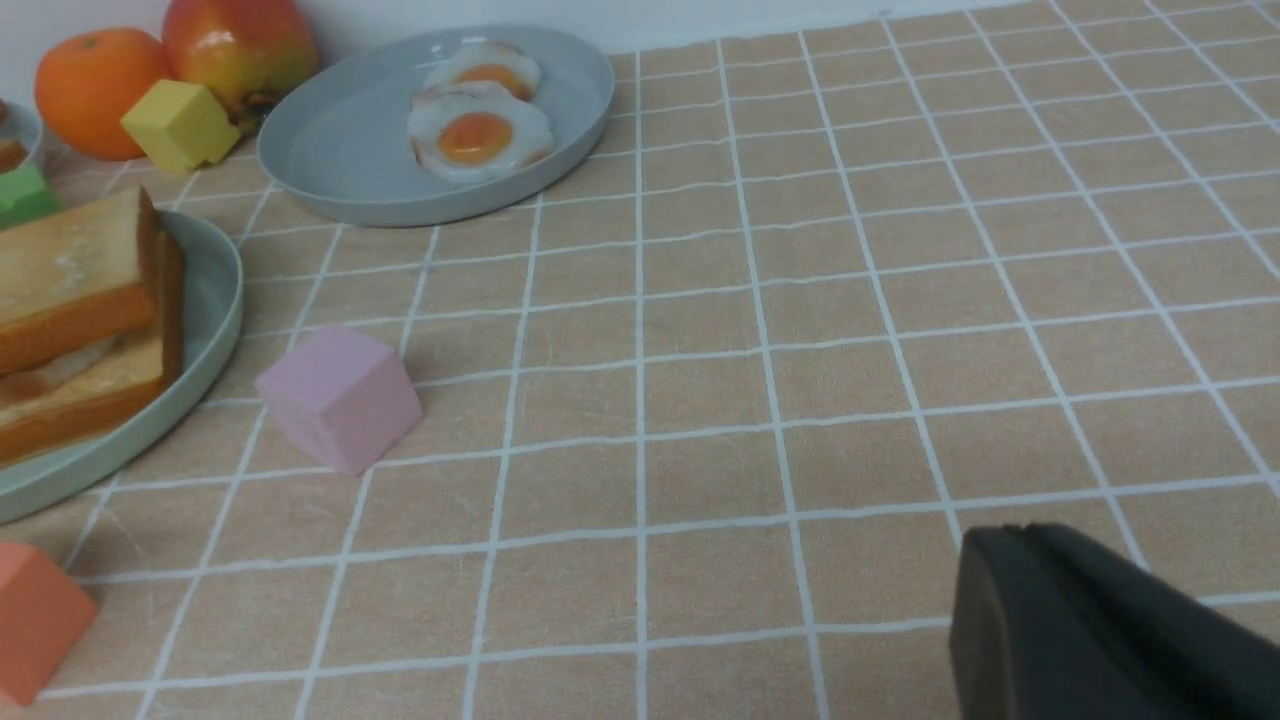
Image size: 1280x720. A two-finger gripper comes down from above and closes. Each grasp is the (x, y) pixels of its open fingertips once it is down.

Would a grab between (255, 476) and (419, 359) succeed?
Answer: Yes

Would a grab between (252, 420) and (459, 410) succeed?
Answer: Yes

